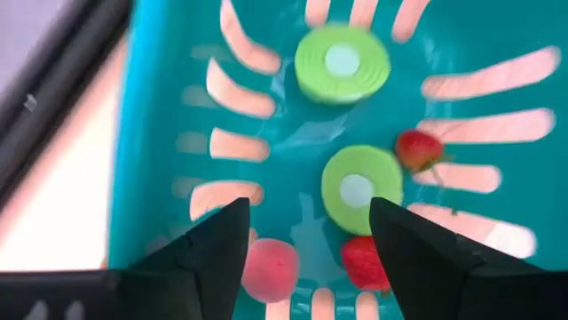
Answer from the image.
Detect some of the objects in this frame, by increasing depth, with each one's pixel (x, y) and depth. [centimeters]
teal plastic basket: [213, 100], 12.3 cm
red strawberry: [359, 257], 14.1 cm
pink peach: [272, 266], 14.2 cm
green tape roll: [334, 64], 14.8 cm
green tape roll: [357, 174], 15.0 cm
red strawberry: [417, 150], 16.2 cm

